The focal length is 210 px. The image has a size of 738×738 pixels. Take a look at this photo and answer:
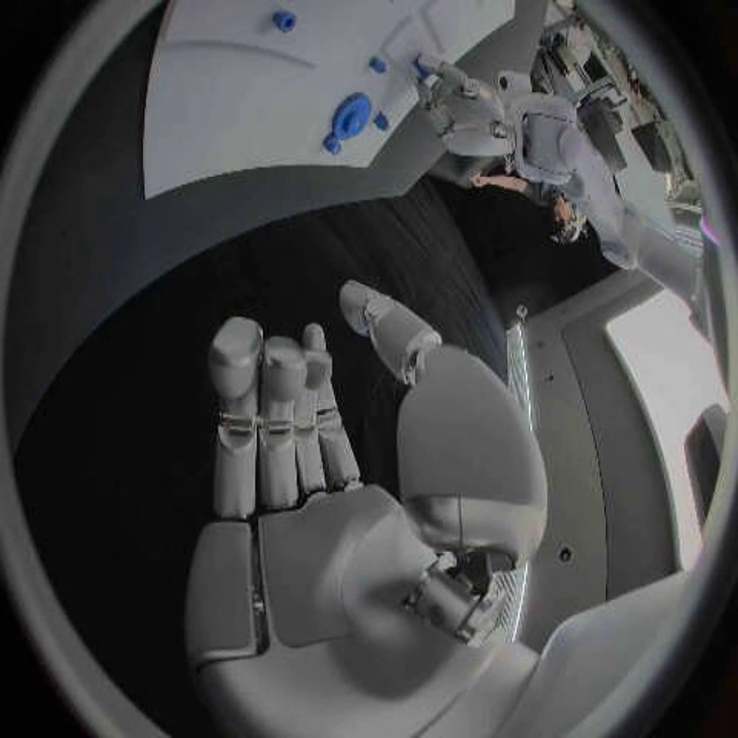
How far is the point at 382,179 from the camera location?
452 mm

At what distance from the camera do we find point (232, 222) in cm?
22.7

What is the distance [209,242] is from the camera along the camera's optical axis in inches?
8.59

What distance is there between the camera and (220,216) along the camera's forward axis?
20.0 cm

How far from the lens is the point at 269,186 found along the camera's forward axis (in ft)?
0.75

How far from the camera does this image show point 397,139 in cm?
32.4

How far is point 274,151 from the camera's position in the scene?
0.18 metres

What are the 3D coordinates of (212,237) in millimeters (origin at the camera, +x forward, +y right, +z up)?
(217, -206, 145)

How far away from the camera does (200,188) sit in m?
0.14

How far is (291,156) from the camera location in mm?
204
